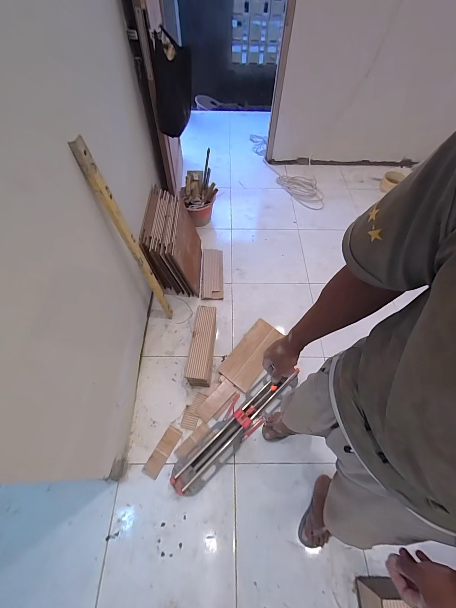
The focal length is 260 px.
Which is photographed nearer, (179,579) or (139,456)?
(179,579)

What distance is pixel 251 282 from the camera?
67.84 inches

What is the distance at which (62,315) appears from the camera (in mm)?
1039

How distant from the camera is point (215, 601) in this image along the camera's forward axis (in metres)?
0.962

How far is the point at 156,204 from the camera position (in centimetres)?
152.4

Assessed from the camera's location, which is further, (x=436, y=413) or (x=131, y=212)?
(x=131, y=212)

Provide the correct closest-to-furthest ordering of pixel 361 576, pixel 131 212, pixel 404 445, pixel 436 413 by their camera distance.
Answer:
1. pixel 436 413
2. pixel 404 445
3. pixel 361 576
4. pixel 131 212

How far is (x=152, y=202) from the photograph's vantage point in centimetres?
152.0

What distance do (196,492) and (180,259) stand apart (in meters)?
1.077

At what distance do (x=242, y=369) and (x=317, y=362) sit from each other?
38.8cm

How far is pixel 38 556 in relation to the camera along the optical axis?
103.2cm

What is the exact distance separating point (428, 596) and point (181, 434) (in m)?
0.983

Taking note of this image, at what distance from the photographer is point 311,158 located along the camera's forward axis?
237.7cm

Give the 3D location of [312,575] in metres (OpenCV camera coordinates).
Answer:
(0.317, 1.018, 0.995)

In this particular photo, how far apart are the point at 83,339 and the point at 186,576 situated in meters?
0.997

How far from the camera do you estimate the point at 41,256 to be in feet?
2.994

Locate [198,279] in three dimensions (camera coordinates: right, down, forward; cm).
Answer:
(-17.8, -14.8, 158.5)

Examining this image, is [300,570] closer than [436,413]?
No

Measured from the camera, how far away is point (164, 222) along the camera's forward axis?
144.3 cm

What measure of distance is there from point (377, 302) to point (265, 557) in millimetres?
1148

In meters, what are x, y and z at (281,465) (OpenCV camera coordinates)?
(0.240, 0.718, 1.180)

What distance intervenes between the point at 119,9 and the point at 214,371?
63.20 inches

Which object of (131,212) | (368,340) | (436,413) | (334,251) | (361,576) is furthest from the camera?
(334,251)
